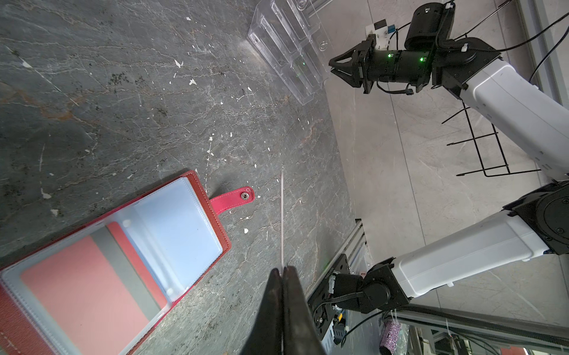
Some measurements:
The photo places the spot at pixel (297, 144) at a depth of 0.453 metres.
The vector from the spot at pixel (277, 329) to the spot at pixel (235, 160) has a length of 0.253 metres.
The Euclidean distance from the spot at pixel (81, 162) to the spot at pixel (297, 144) measures 0.354 metres.
The Euclidean distance from the spot at pixel (360, 233) to the spot at pixel (114, 330) measures 0.656 metres.
Looking at the spot at pixel (131, 20) and the spot at pixel (114, 330), what sits nearer the lens is the spot at pixel (114, 330).
The spot at pixel (360, 233) appears at a camera distance of 0.674 metres.
The distance from the camera to the spot at pixel (277, 329) comes out to 0.060 metres.
Of the spot at pixel (235, 160) and the spot at pixel (81, 162), the shallower in depth is the spot at pixel (81, 162).
